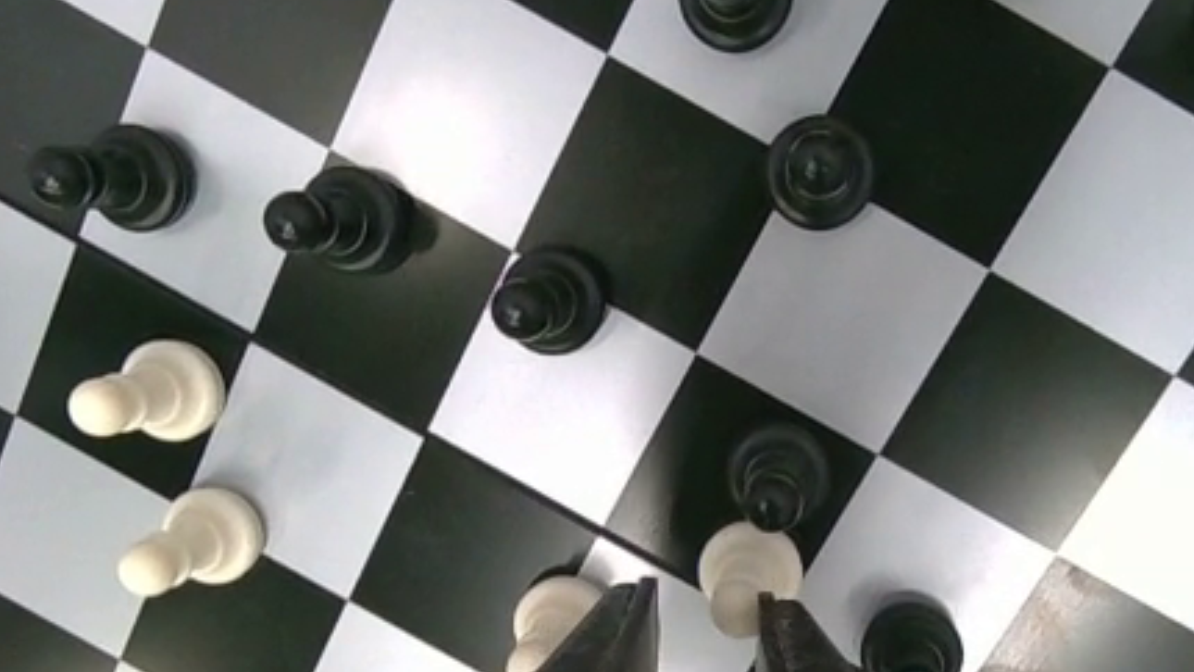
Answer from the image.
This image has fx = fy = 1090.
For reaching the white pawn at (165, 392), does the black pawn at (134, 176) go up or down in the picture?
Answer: down
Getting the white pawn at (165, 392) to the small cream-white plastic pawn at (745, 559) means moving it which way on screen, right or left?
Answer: right
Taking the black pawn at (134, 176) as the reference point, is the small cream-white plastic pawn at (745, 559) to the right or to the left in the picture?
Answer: right
